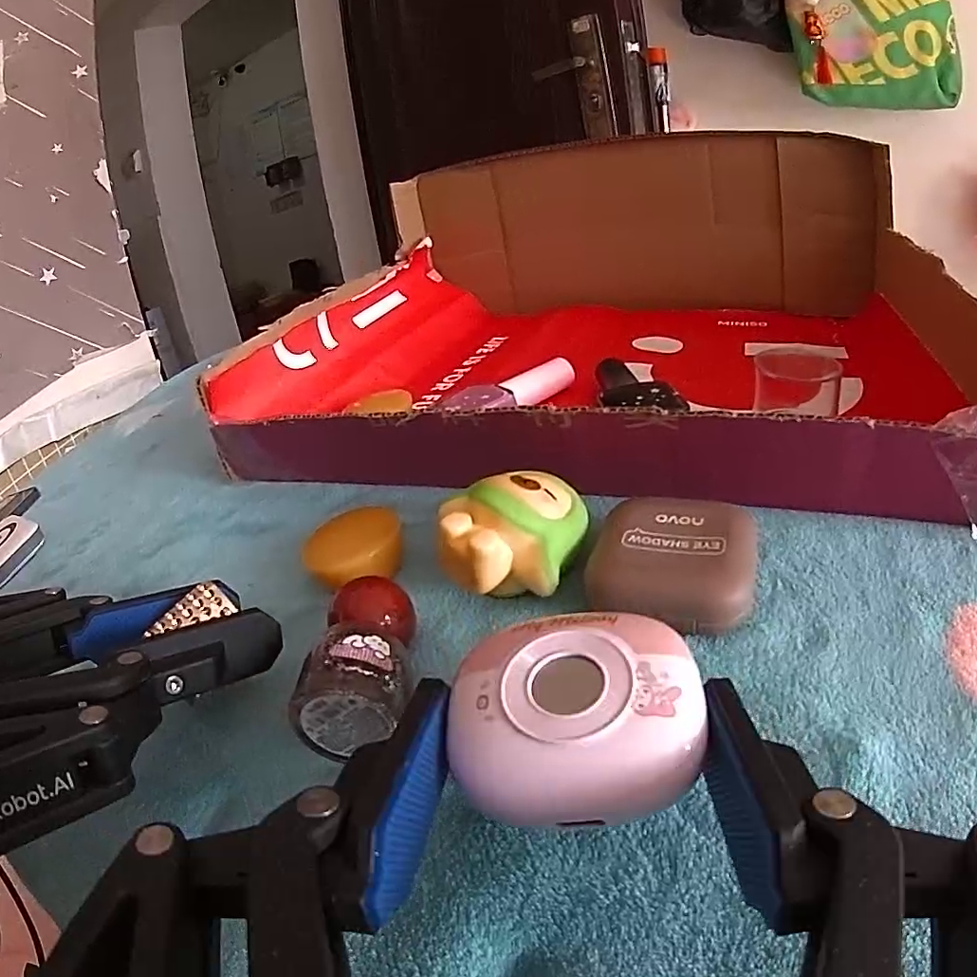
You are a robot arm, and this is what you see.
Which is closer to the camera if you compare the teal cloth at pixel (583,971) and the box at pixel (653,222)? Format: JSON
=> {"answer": "teal cloth"}
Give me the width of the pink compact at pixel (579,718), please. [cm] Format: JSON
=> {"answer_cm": 4.8}
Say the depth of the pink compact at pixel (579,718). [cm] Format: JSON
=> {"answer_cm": 9.9}
